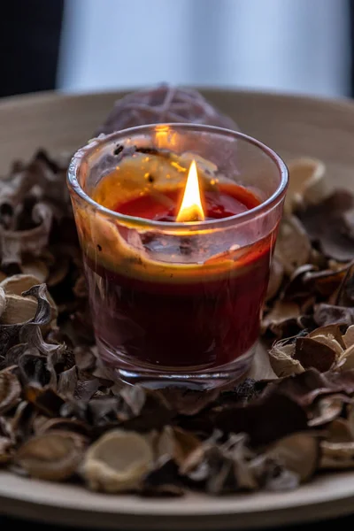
Looking through the camera, the curled dried petal at column 118, row 462 is about 0.316 m away.
Relative to the camera, the glass candle holder sits at a depth of 0.346 m.
The segment joining the curled dried petal at column 118, row 462 and the candle flame at column 191, row 199 has a length of 0.091 m.
